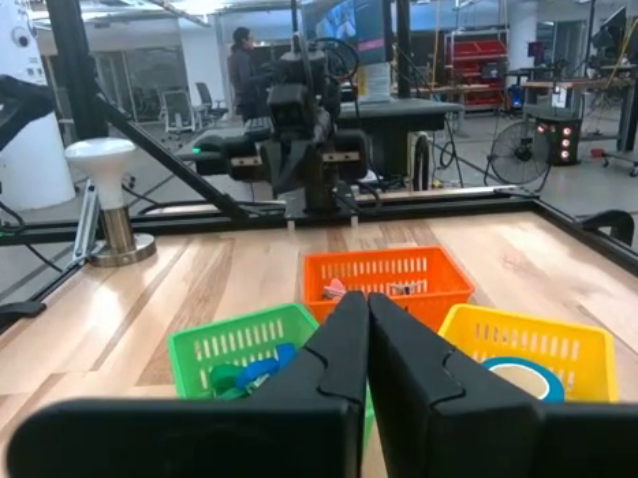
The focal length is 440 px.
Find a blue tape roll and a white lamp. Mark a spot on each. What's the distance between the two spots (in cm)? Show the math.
Blue tape roll: pixel (552, 388), depth ~ 30.8 cm
White lamp: pixel (97, 155), depth ~ 59.6 cm
Offset in the image plane ~ 51.4 cm
Depth offset = 59.6 - 30.8 = 28.8 cm
Total distance = sqrt(offset in the image plane**2 + depth offset**2) = sqrt(51.4**2 + 28.8**2) = 58.9 cm
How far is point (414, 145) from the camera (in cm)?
159.5
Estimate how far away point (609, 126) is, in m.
4.165
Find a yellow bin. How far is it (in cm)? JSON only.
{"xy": [567, 347], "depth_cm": 32.9}
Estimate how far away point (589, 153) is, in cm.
391.8
